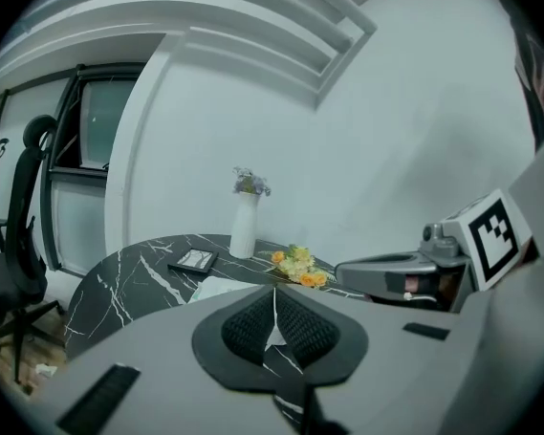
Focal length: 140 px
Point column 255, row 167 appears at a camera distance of 76.3 cm.
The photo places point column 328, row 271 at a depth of 51.2 cm.
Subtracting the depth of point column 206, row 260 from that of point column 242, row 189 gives 8.3 cm.
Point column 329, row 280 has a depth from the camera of 44.3 cm.
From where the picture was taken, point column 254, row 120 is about 71.1 cm away.
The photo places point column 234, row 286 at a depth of 26.4 cm.
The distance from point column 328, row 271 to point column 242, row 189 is 44.7 cm.
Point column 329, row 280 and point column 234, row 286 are 33.0 cm apart.
